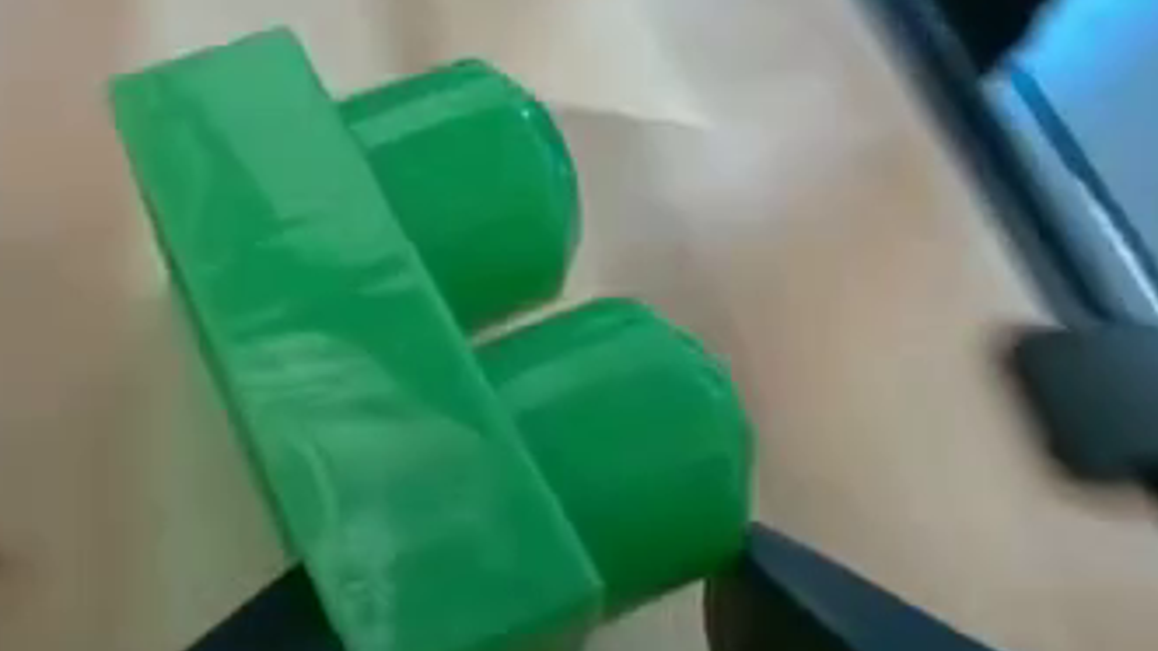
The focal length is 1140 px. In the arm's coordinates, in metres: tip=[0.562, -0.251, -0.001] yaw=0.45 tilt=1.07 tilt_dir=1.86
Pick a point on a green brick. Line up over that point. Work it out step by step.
Green brick: at (379, 470)
Going straight down, the gripper lands at: (563, 576)
Error right in the image ≈ -0.024 m
Error up in the image ≈ -0.010 m (measured in the arm's xy plane; from this camera angle, the point appears above the landing spot)
Image right, in the arm's axes = (cos(yaw), sin(yaw)) = (cos(0.45), sin(0.45)) = (0.900, 0.435)
Image up, in the arm's axes = (-sin(yaw), cos(yaw)) = (-0.435, 0.900)
Move = error right * image right + error up * image up = -0.024 * (0.900, 0.435) + (-0.010) * (-0.435, 0.900) = (-0.017, -0.019) m
Target = tip + move = (0.562, -0.251) + (-0.017, -0.019) = (0.545, -0.270) m
Length of the move = sqrt((-0.017)^2 + (-0.019)^2) = 0.025 m
Lined up to begin with (within 0.02 m)? 0.025 >= 0.02, so no
